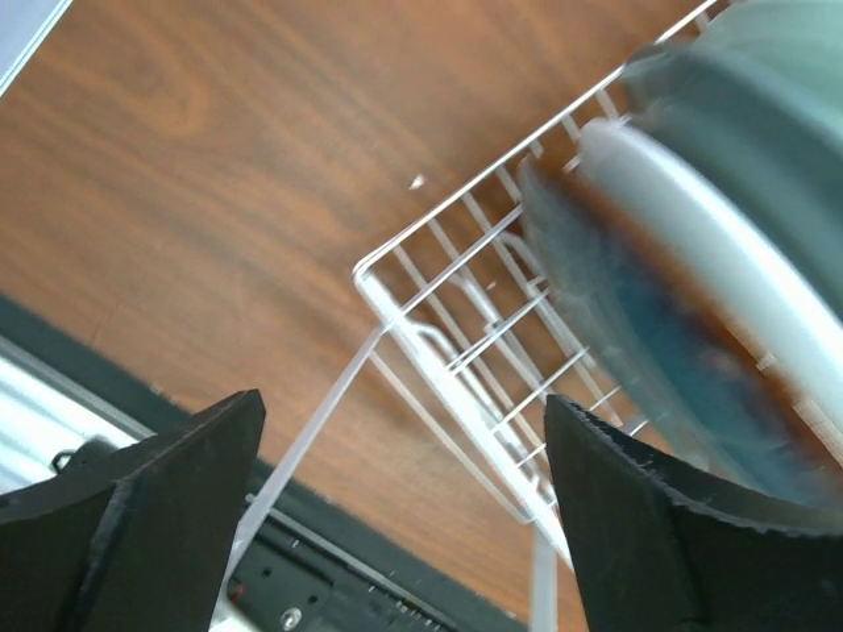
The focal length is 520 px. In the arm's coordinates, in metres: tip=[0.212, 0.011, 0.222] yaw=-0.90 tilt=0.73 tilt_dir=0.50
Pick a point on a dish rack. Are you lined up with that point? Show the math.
Dish rack: at (472, 342)
Where the gripper would land if lowered vertically: (367, 316)
Gap right in the picture ≈ 0.074 m
Gap up in the picture ≈ -0.021 m
Picture right, in the arm's axes = (cos(yaw), sin(yaw)) = (cos(-0.90), sin(-0.90)) = (0.622, -0.783)
Picture up, in the arm's axes = (-sin(yaw), cos(yaw)) = (0.783, 0.622)
Move = gap right × picture right + gap up × picture up = 0.074 × (0.622, -0.783) + (-0.021) × (0.783, 0.622) = (0.030, -0.071) m
Goal = tip + move = (0.212, 0.011) + (0.030, -0.071) = (0.242, -0.060) m
Length of the move = √(0.030² + (-0.071)²) = 0.077 m
Lined up (within 0.02 m)? 0.077 ≥ 0.02, so no
